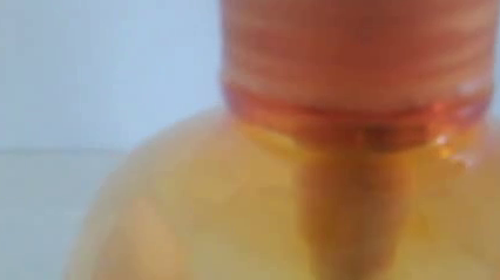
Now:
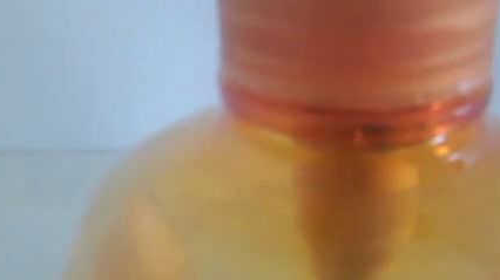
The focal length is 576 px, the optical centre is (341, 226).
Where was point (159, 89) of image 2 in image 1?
[160, 89]
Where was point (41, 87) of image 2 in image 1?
[43, 86]
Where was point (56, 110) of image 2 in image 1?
[58, 109]
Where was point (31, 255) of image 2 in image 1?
[32, 254]
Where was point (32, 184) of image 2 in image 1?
[33, 183]
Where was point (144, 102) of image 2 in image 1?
[146, 101]
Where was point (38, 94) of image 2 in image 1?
[39, 93]
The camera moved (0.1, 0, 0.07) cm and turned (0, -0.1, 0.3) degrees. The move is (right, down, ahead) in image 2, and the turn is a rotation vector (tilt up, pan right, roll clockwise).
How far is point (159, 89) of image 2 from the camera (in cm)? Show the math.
Match in image 1: (160, 89)
Lens distortion: small
With the camera's turn undone = (160, 89) rotated by (0, 0.1, -0.3) degrees = (160, 90)
Parallax in x = 160 - 159 = 1 px, too small to triangulate
Depth ≈ 54.0 cm
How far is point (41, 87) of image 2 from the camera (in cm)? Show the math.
Match in image 1: (43, 86)
Lens distortion: small
With the camera's turn undone = (43, 86) rotated by (0, 0.1, -0.3) degrees = (44, 88)
Parallax in x = 44 - 41 = 3 px, too small to triangulate
Depth ≈ 53.7 cm
